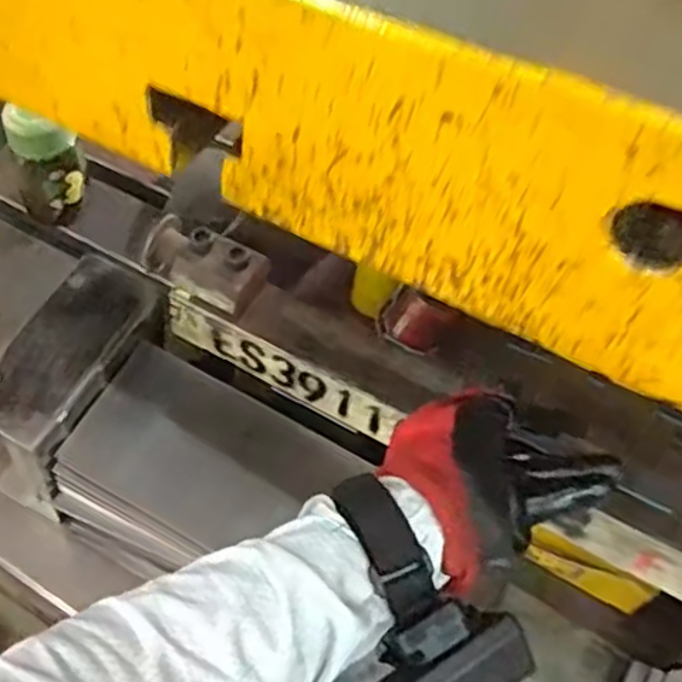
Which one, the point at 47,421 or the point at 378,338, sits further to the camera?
the point at 378,338

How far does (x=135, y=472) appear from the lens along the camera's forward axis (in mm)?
586

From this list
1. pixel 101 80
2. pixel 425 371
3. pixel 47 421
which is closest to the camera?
pixel 101 80

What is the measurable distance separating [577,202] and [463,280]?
4.9 centimetres

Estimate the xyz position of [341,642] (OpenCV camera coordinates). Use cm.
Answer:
(-0.1, 12.7, 33.7)

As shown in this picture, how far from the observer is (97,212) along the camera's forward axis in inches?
34.52

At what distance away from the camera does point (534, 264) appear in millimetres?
265

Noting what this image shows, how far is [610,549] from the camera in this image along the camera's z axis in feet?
1.837

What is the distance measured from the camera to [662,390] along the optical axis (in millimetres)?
274

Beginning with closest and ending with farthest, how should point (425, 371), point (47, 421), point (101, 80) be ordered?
1. point (101, 80)
2. point (47, 421)
3. point (425, 371)

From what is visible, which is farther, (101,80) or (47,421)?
(47,421)

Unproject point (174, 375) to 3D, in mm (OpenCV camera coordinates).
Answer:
(-125, 26, 582)

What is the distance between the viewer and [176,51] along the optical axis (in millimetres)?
274

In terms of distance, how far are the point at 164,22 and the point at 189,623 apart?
0.222 meters

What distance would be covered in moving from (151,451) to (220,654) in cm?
29.3

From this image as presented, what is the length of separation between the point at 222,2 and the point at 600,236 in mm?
129

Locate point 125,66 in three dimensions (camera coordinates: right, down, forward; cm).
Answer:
(-7.8, -9.7, 29.0)

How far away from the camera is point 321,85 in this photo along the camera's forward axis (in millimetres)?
254

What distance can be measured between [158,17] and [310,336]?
34.0 centimetres

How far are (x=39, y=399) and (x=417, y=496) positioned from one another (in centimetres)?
30.5

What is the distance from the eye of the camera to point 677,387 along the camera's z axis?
0.890ft

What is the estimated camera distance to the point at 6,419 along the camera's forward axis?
533 millimetres
